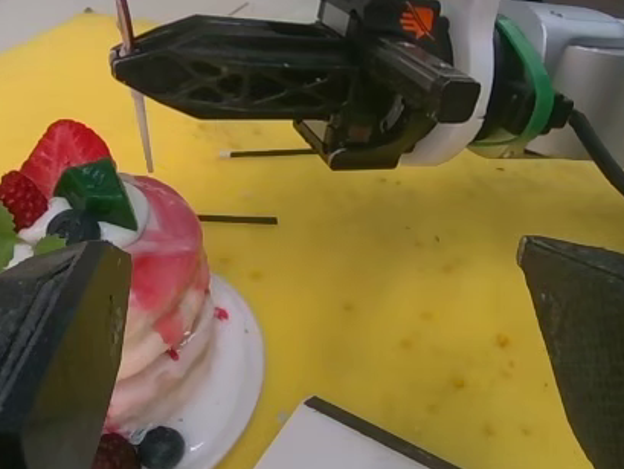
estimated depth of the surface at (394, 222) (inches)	12.1
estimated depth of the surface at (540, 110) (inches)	8.2
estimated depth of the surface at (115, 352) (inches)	3.6
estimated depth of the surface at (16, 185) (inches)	6.9
